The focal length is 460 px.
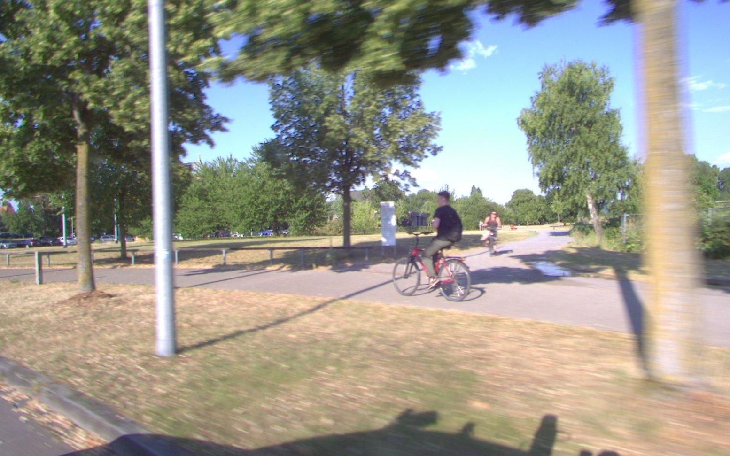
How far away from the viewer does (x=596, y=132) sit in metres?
29.9

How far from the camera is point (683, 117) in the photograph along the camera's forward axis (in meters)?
3.12

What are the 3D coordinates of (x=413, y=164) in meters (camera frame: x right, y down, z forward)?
(1.61, -2.05, 15.35)

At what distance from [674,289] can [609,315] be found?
370 cm

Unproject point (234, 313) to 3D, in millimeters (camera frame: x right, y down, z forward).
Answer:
(-2196, 1396, 7878)

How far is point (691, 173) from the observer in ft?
10.3

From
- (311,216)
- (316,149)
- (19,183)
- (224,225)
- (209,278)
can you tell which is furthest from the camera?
(224,225)

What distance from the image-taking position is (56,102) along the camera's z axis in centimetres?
832

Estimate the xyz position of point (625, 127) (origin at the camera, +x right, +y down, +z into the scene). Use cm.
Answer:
(1731, -643, 3007)

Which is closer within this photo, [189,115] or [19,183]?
[189,115]

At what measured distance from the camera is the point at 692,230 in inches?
122

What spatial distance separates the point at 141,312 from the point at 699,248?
27.0 ft

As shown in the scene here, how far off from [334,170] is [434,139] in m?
3.88

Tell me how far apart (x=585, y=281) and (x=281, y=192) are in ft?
125

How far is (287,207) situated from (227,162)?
13.3m

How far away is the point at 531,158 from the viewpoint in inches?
1150

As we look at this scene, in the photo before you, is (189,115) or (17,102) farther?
(17,102)

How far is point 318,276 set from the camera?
40.9 feet

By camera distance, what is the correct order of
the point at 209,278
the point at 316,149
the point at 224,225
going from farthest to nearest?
the point at 224,225
the point at 316,149
the point at 209,278

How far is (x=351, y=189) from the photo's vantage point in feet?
56.0

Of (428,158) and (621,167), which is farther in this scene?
(621,167)

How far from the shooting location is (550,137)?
28.8 metres

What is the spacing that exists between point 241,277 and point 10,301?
16.6 ft
